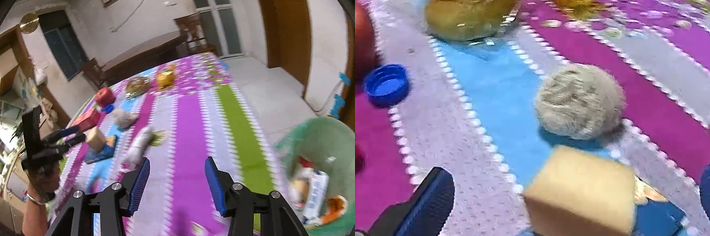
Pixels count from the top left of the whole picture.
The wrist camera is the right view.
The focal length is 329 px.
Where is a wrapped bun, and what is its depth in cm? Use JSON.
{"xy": [470, 4], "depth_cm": 29.6}
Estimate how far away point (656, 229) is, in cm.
15.9
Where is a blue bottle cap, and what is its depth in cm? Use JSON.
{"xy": [387, 84], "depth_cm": 24.6}
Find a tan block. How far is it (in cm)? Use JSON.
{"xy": [580, 211], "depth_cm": 12.6}
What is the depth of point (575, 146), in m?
0.216
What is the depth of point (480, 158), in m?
0.204
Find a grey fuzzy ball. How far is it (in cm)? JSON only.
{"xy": [578, 101], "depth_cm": 20.1}
